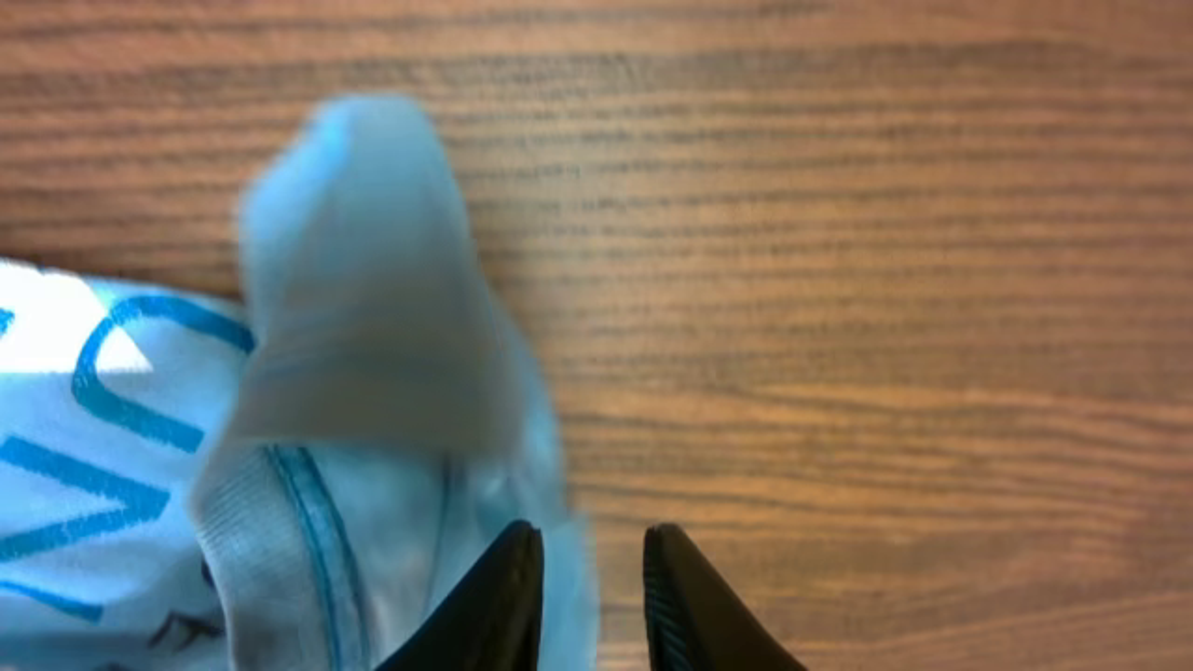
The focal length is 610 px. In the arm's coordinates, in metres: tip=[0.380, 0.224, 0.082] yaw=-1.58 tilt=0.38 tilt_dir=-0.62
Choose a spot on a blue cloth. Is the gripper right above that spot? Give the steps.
Blue cloth: pixel (349, 446)
Going straight down, the gripper lands at: (527, 421)
Error right in the image: about -0.048 m
Error up in the image: about -0.003 m
Image right, in the arm's axes = (cos(yaw), sin(yaw)) = (cos(-1.58), sin(-1.58)) = (-0.009, -1.000)
Image up, in the arm's axes = (-sin(yaw), cos(yaw)) = (1.000, -0.009)
Move = error right * image right + error up * image up = -0.048 * (-0.009, -1.000) + (-0.003) * (1.000, -0.009) = (-0.003, 0.048) m
New position = tip + move = (0.380, 0.224) + (-0.003, 0.048) = (0.377, 0.272) m
Distance to move = sqrt((-0.003)^2 + 0.048^2) = 0.048 m
Lined up (within 0.02 m)? 0.048 >= 0.02, so no
